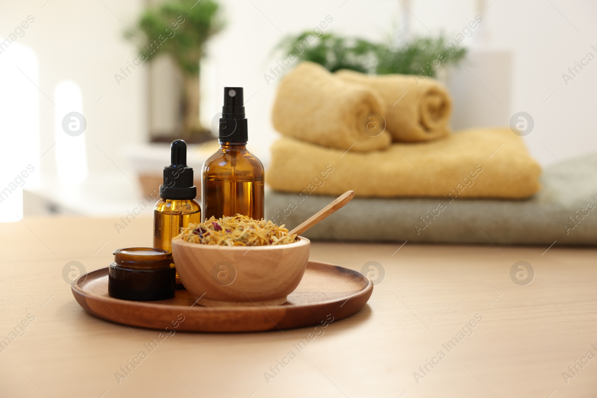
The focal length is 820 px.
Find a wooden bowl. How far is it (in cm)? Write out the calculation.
Position in the image: (241, 272)
Opposite edges: (178, 272), (303, 272)
Apparent span = 303 - 178 = 125 px
Real span: about 9.1 cm
Depth = focal length * real span / apparent span = 820 * 9.1 / 125 = 59.7 cm
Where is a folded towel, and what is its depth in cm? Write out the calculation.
Position in the image: (412, 169)
Opposite edges: (268, 171), (538, 166)
Apparent span = sqrt((538 - 268)^2 + (171 - 166)^2) = 270 px
Real span: about 31.4 cm
Depth = focal length * real span / apparent span = 820 * 31.4 / 270 = 95.4 cm
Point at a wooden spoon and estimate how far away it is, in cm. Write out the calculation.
Position in the image: (324, 212)
Opposite edges: (289, 234), (354, 192)
Apparent span = sqrt((354 - 289)^2 + (234 - 192)^2) = 77 px
Real span: about 6.2 cm
Depth = focal length * real span / apparent span = 820 * 6.2 / 77 = 66.0 cm
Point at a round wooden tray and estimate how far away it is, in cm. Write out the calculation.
Position in the image: (298, 309)
Opposite edges: (85, 309), (367, 299)
Apparent span = sqrt((367 - 85)^2 + (309 - 299)^2) = 282 px
Real span: about 20.7 cm
Depth = focal length * real span / apparent span = 820 * 20.7 / 282 = 60.2 cm
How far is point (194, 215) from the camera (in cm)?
69.1
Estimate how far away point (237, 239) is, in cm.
60.1
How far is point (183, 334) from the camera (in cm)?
58.3
